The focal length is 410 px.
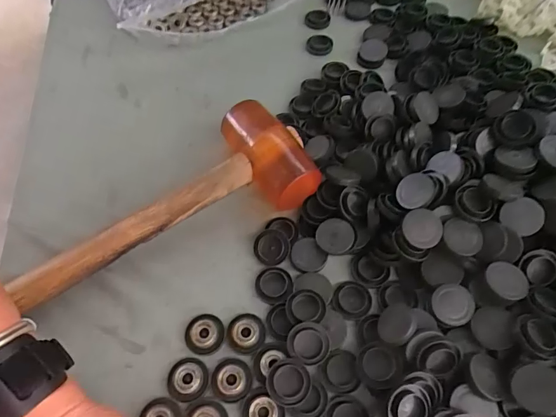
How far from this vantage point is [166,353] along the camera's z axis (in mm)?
337

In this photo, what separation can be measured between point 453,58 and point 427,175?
0.203 metres

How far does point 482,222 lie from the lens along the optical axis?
1.104 feet

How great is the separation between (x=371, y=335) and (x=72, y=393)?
0.713ft

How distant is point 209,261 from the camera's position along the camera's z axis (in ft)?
1.256

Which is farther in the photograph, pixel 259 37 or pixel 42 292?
pixel 259 37

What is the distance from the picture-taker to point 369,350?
316 mm

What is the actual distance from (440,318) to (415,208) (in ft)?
0.299

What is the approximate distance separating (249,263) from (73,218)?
0.613 ft

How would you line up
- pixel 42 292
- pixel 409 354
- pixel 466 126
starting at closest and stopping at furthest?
pixel 409 354 < pixel 42 292 < pixel 466 126

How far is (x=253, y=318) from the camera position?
347 millimetres

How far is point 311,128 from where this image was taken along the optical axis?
0.437 metres

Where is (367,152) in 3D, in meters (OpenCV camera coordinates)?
(0.086, -0.053, 0.391)

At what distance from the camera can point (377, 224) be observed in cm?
36.2

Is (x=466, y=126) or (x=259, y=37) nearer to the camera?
(x=466, y=126)

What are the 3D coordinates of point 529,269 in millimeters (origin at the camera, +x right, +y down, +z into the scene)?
(205, 50, 336)

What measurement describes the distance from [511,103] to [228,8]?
37.1 cm

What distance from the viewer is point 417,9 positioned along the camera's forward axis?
530 millimetres

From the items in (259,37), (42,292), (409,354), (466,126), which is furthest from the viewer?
(259,37)

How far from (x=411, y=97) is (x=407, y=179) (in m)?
0.093

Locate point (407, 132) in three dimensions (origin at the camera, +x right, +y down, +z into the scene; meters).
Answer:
(0.125, -0.074, 0.399)

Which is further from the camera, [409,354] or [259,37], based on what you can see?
[259,37]

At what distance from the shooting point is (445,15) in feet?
1.707
